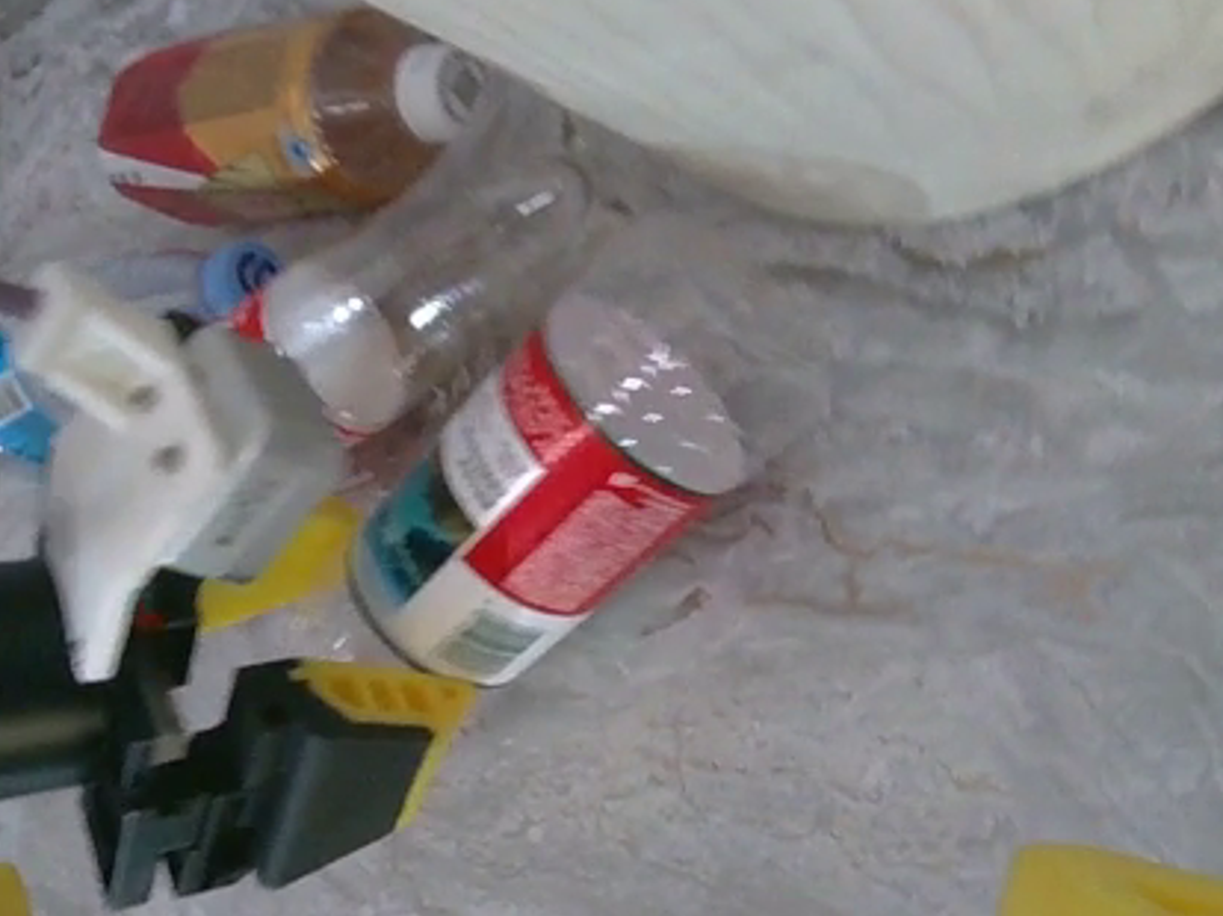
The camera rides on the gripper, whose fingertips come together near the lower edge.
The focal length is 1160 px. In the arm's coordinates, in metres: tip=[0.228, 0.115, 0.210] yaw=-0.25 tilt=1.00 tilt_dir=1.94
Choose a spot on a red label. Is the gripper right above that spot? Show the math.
Red label: pixel (595, 518)
Spot straight below the gripper: (1164, 859)
Error right in the image: about -0.092 m
Error up in the image: about 0.079 m
Image right, in the arm's axes = (cos(yaw), sin(yaw)) = (cos(-0.25), sin(-0.25)) = (0.969, -0.247)
Image up, in the arm's axes = (-sin(yaw), cos(yaw)) = (0.247, 0.969)
Move = error right * image right + error up * image up = -0.092 * (0.969, -0.247) + 0.079 * (0.247, 0.969) = (-0.070, 0.099) m
Target = tip + move = (0.228, 0.115) + (-0.070, 0.099) = (0.158, 0.214) m
Length of the move = sqrt((-0.070)^2 + 0.099^2) = 0.121 m
Lined up (within 0.02 m)? 0.121 >= 0.02, so no
